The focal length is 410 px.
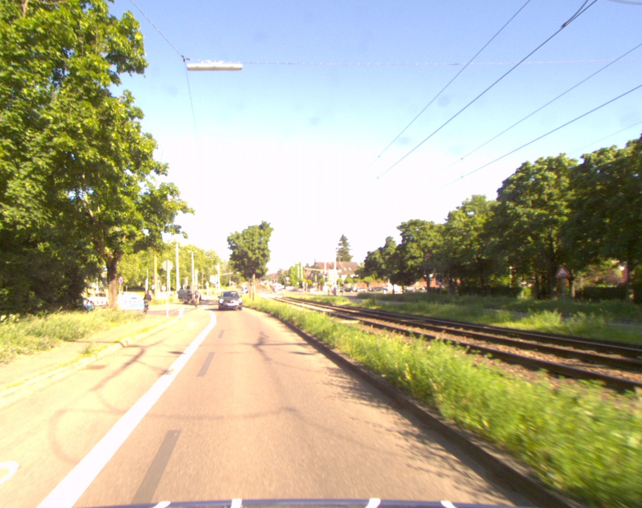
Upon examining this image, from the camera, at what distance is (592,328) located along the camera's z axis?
46.6ft

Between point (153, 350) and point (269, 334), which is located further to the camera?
point (269, 334)

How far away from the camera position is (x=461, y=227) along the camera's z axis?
48209 mm

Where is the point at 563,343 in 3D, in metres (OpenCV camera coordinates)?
(6.96, 2.78, 13.80)

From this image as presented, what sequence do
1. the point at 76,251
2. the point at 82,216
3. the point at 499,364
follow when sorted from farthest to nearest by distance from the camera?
the point at 76,251 > the point at 82,216 > the point at 499,364

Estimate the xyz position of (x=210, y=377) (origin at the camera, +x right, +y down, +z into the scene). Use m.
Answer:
(-2.18, 2.39, 7.49)

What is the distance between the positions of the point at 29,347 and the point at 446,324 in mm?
17489

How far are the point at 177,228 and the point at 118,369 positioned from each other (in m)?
16.9

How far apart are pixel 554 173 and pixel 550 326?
24600 mm

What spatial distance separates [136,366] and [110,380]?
4.44 ft

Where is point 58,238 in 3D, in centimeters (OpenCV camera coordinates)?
(-1505, -99, 2099)

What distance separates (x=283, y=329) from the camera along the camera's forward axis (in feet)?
55.8

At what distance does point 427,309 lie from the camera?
24886mm

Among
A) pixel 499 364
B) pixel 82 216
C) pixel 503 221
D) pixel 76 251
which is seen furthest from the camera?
pixel 503 221

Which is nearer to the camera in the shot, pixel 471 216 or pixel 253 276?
pixel 471 216

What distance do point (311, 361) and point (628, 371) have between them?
19.6ft

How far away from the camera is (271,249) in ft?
145

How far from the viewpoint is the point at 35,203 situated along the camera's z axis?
992cm

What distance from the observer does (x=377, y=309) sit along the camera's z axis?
101 feet

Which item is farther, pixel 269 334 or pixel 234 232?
pixel 234 232

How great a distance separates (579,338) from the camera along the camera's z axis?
13.7 metres

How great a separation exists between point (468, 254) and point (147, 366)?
44.4 meters

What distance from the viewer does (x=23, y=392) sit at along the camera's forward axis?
5.63 meters
